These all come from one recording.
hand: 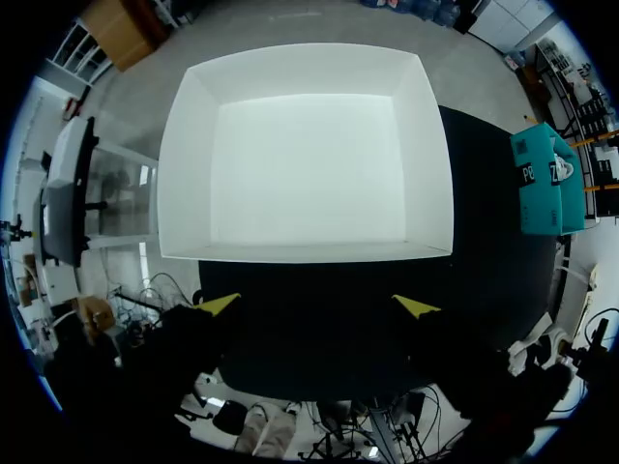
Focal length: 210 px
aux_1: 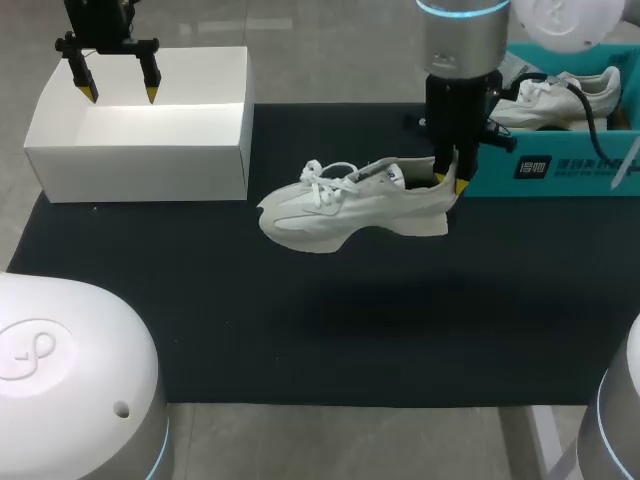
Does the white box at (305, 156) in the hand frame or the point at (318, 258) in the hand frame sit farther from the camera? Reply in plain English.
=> Comparing the point at (318, 258) in the hand frame and the white box at (305, 156) in the hand frame, the more distant object is the white box at (305, 156) in the hand frame.
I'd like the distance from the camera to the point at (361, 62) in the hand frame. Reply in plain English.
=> The distance between the lens and the point at (361, 62) in the hand frame is 9.9 inches.
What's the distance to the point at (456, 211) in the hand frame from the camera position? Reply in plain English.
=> The scene depth at the point at (456, 211) in the hand frame is 13.7 inches.
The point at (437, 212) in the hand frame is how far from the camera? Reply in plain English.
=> The range from the camera to the point at (437, 212) in the hand frame is 9.5 inches.
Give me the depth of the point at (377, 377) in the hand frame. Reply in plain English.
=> The point at (377, 377) in the hand frame is at a depth of 14.1 inches.
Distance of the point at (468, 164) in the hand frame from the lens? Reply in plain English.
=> The distance from the camera to the point at (468, 164) in the hand frame is 13.6 inches.
